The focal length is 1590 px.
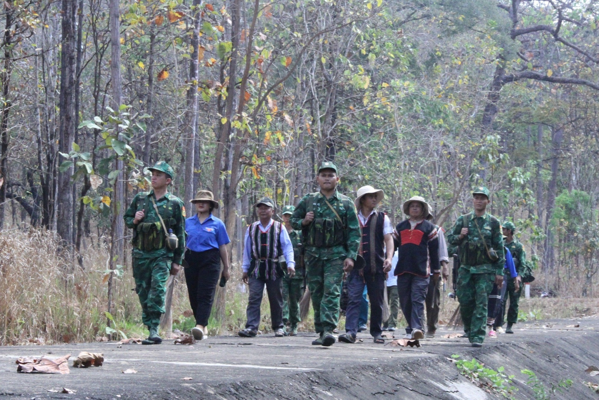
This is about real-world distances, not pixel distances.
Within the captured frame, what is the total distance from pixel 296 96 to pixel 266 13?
8.28m

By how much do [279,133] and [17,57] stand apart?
506 centimetres

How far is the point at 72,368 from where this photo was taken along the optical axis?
449 inches

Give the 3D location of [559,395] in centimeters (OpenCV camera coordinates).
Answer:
(285, 214, 1747)

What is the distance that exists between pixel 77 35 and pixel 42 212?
520 cm

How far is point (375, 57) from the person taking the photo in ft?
106

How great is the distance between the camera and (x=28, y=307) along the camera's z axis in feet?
63.2

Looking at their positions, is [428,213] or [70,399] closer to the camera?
[70,399]

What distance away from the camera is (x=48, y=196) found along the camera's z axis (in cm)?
3491

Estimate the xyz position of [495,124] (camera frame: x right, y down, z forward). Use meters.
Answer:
(8.90, -3.40, 72.31)

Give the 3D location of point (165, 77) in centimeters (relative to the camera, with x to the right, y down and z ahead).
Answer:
(-214, -195, 2544)

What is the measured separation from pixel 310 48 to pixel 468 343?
12.4 m

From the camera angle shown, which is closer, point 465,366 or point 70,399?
point 70,399

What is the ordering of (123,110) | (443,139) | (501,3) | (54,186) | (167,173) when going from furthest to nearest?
(501,3) → (443,139) → (54,186) → (123,110) → (167,173)

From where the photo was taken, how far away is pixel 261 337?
2223cm

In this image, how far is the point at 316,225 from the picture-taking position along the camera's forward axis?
16.8 metres

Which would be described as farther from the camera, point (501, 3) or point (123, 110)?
point (501, 3)

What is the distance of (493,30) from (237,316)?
30225mm

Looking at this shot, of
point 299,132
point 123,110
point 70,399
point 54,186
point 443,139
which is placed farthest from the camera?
point 443,139

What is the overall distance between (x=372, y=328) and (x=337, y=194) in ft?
8.74

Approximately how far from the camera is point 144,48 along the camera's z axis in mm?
39344

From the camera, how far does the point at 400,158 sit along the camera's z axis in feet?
141

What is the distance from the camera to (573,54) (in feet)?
241
